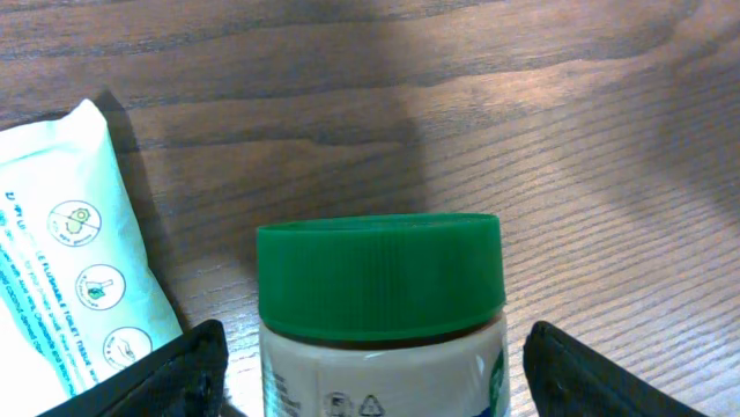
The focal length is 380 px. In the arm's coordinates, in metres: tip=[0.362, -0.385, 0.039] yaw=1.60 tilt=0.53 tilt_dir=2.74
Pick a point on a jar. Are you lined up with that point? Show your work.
Jar: at (384, 299)
Going straight down, the gripper lands at: (368, 342)
Error right in the image: about -0.003 m
Error up in the image: about 0.015 m
Image right, in the arm's axes = (cos(yaw), sin(yaw)) = (cos(1.60), sin(1.60)) = (-0.029, 1.000)
Image up, in the arm's axes = (-sin(yaw), cos(yaw)) = (-1.000, -0.029)
Move = error right * image right + error up * image up = -0.003 * (-0.029, 1.000) + 0.015 * (-1.000, -0.029) = (-0.015, -0.003) m
New position = tip + move = (0.362, -0.385) + (-0.015, -0.003) = (0.347, -0.388) m
Distance to move = sqrt((-0.015)^2 + (-0.003)^2) = 0.015 m
Lined up (within 0.02 m)? 0.015 < 0.02, so yes
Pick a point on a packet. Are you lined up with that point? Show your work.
Packet: at (86, 308)
Going straight down, the gripper lands at: (368, 342)
Error right in the image: about -0.074 m
Error up in the image: about 0.005 m
Image right, in the arm's axes = (cos(yaw), sin(yaw)) = (cos(1.60), sin(1.60)) = (-0.029, 1.000)
Image up, in the arm's axes = (-sin(yaw), cos(yaw)) = (-1.000, -0.029)
Move = error right * image right + error up * image up = -0.074 * (-0.029, 1.000) + 0.005 * (-1.000, -0.029) = (-0.003, -0.074) m
New position = tip + move = (0.362, -0.385) + (-0.003, -0.074) = (0.359, -0.459) m
Distance to move = sqrt((-0.003)^2 + (-0.074)^2) = 0.074 m
Lined up (within 0.02 m)? 0.074 >= 0.02, so no
